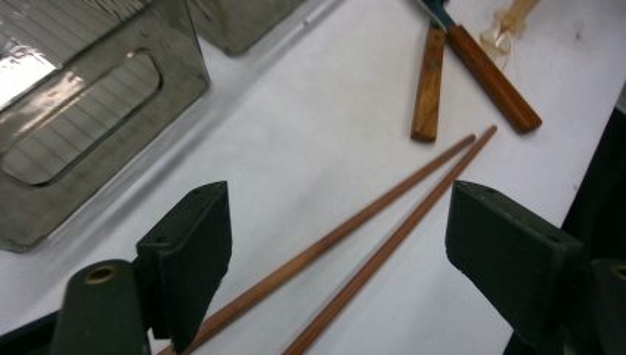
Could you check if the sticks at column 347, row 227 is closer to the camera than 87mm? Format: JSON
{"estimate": false}
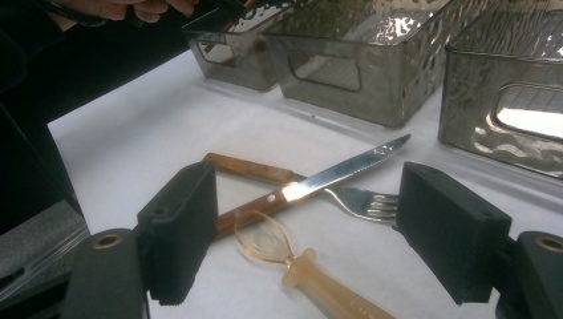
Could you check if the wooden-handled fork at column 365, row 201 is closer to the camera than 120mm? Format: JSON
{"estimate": false}
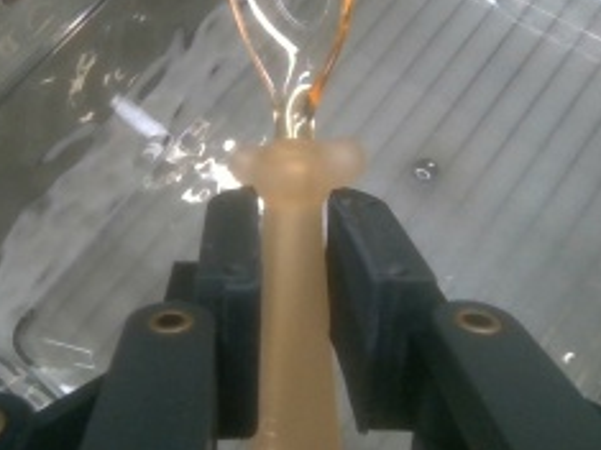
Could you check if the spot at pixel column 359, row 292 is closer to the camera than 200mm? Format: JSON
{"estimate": true}
